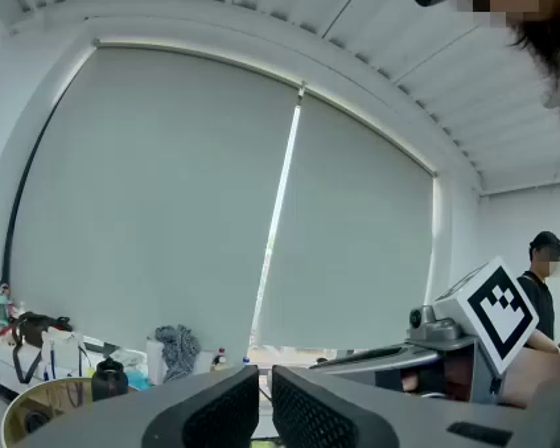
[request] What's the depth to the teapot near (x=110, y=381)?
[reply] 1.3 feet
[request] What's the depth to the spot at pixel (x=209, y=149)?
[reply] 3.9 feet
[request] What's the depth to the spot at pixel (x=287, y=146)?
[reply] 4.5 feet
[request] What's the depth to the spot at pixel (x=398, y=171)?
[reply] 5.8 feet
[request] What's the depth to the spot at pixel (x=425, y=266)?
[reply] 5.6 feet
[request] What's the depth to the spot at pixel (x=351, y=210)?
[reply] 4.8 feet
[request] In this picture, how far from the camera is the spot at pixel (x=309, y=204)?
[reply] 4.4 feet
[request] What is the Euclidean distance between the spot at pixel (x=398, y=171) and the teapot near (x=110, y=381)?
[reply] 7.8 feet
